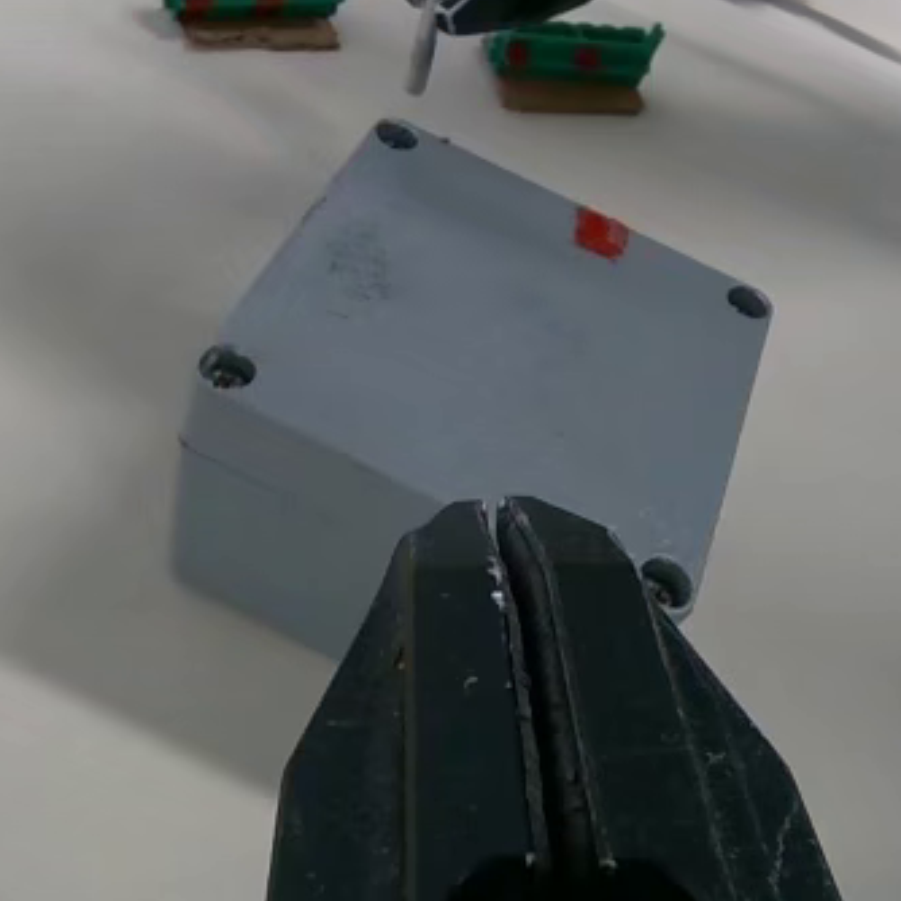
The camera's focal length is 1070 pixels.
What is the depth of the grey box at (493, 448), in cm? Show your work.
Real size ≈ 6.8 cm
Edge pixels: (228, 321), (704, 550)
Size in pixels = √((704 - 228)² + (550 - 321)²) = 528 px
Distance from the camera = focal length · real size / size in pixels = 1070 · 6.8 / 528 = 13.8 cm
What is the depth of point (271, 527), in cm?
14.8
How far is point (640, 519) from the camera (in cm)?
13.4
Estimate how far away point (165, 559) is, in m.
0.169
